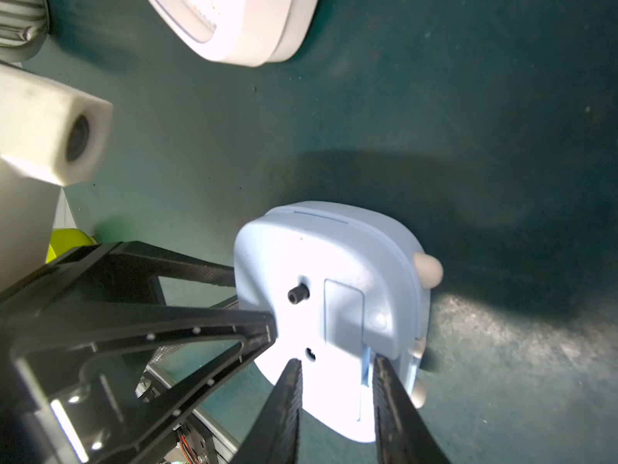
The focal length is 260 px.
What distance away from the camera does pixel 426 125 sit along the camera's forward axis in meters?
0.097

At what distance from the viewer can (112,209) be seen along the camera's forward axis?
0.373 m

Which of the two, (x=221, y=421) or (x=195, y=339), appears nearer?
(x=195, y=339)

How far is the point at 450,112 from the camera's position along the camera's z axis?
0.300 ft

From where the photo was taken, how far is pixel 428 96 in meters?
0.094

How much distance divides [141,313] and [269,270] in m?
0.051

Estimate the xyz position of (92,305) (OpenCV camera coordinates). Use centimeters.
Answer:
(-8.2, 2.6, 10.7)

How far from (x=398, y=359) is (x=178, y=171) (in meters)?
0.217

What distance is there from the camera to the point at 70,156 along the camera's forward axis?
9.8 cm

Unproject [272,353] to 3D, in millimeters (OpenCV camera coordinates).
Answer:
(-18, 57, 133)

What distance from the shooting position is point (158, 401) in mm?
122

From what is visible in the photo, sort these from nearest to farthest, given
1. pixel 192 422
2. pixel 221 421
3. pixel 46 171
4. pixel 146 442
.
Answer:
pixel 46 171 < pixel 146 442 < pixel 221 421 < pixel 192 422

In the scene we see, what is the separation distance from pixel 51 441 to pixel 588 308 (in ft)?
0.611

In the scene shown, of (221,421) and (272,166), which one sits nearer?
(272,166)

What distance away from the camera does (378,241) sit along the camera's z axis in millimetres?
94

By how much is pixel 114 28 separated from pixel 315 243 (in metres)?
0.274

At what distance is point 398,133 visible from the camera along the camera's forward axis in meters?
0.105

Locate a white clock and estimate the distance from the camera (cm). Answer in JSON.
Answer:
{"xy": [243, 29], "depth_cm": 9.6}
